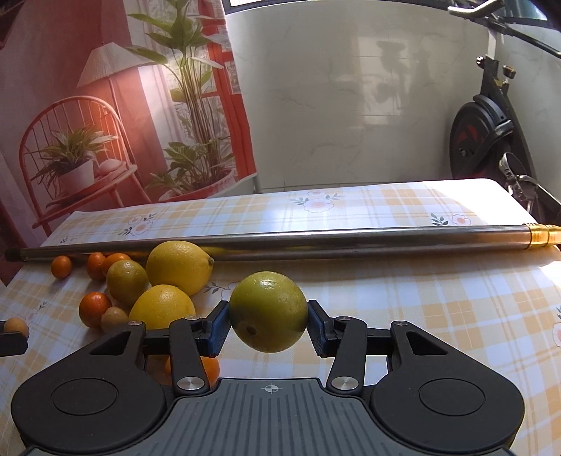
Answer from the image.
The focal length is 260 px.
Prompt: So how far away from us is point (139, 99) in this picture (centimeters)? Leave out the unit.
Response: 73.4

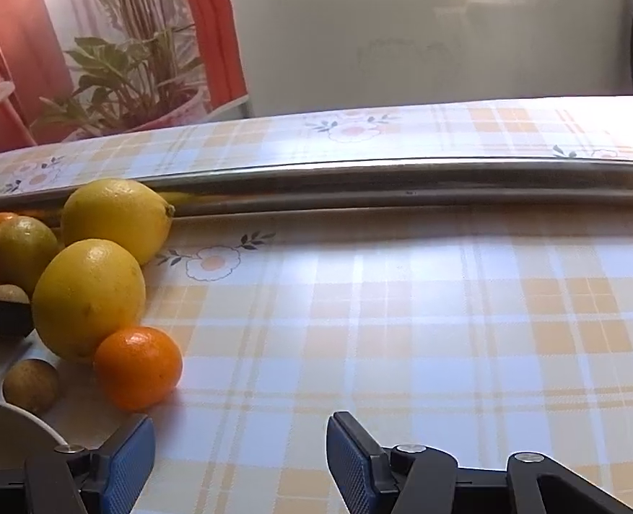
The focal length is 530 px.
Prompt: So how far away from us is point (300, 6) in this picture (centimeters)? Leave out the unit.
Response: 125.6

